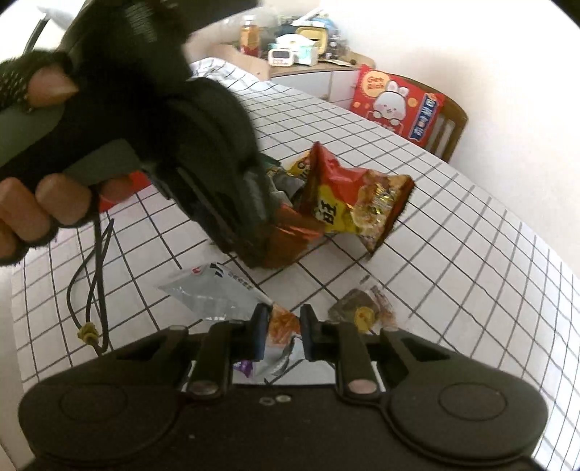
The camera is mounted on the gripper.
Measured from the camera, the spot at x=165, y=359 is 0.066 m away.
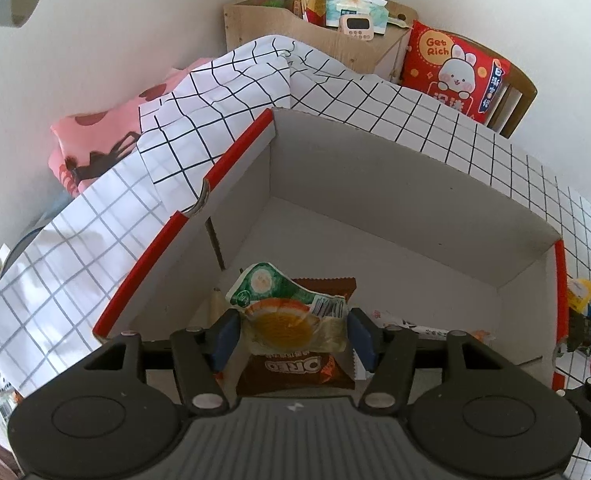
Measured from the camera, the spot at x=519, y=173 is 0.362 m away.
